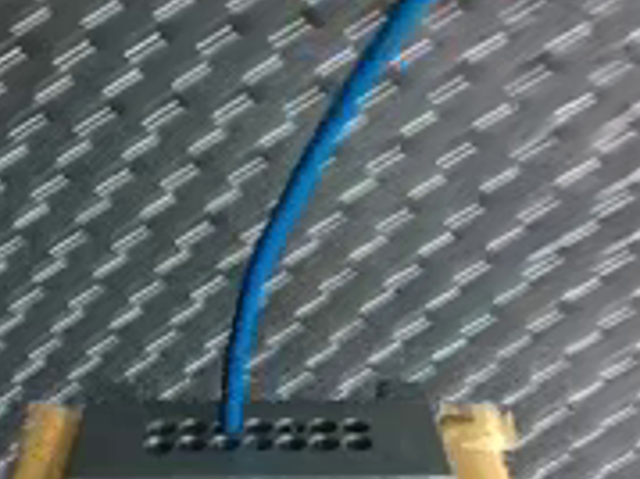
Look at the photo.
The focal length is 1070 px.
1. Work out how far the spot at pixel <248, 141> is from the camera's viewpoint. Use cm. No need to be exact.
approximately 31 cm
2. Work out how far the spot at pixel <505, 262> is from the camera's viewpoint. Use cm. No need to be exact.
approximately 32 cm
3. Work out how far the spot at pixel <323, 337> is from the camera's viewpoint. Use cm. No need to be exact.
approximately 34 cm
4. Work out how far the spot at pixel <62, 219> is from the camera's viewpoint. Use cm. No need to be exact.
approximately 33 cm
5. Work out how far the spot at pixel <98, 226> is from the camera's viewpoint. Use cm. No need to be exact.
approximately 33 cm
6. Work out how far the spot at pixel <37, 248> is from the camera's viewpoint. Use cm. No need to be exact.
approximately 33 cm
